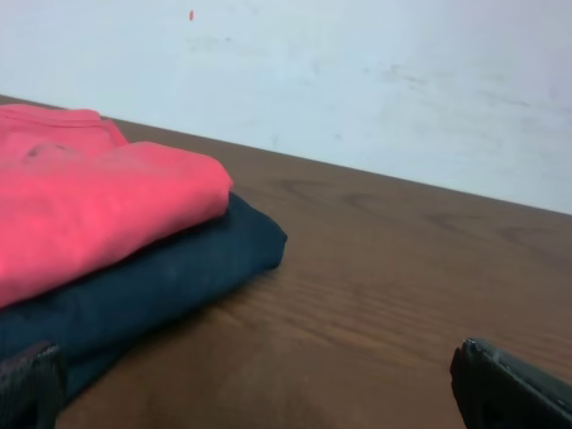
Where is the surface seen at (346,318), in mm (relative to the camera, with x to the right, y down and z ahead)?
(50, 88, 353)

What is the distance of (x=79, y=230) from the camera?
0.212m

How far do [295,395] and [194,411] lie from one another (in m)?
0.069

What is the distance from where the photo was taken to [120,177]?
241mm

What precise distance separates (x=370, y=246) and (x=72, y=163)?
12.14 inches

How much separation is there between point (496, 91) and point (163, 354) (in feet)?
1.674

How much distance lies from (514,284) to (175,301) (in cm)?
36.2

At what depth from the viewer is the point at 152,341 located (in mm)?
293

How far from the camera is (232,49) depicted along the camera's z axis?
548 millimetres

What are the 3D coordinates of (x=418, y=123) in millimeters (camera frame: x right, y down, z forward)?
(179, -124, 574)

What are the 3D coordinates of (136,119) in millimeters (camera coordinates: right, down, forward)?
(-228, -144, 611)

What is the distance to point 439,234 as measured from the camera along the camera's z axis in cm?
50.2

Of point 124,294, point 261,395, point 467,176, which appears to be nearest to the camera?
point 124,294

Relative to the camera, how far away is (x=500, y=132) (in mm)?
569

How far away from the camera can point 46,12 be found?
21.51 inches

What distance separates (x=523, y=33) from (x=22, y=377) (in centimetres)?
60.2

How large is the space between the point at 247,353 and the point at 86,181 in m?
0.165

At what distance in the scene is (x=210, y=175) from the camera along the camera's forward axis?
26.0 centimetres

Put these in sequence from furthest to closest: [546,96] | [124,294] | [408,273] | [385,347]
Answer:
[546,96] > [408,273] > [385,347] > [124,294]

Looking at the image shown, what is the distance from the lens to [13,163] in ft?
0.829

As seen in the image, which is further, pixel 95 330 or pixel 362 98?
pixel 362 98

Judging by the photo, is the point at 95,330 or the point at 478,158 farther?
the point at 478,158

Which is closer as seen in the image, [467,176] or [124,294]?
[124,294]
